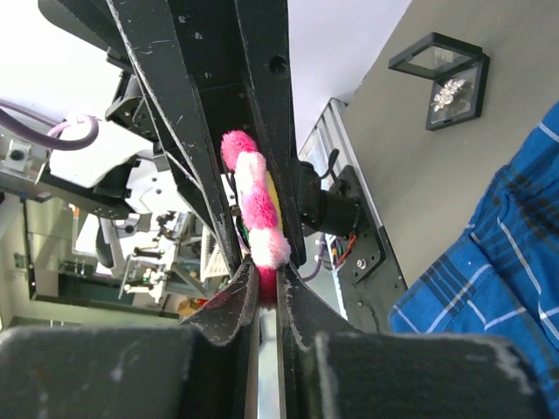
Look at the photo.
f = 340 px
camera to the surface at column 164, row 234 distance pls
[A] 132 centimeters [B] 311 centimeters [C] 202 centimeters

[B]

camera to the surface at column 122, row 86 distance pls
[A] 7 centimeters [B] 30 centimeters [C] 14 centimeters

[B]

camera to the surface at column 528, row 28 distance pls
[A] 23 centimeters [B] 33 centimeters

[B]

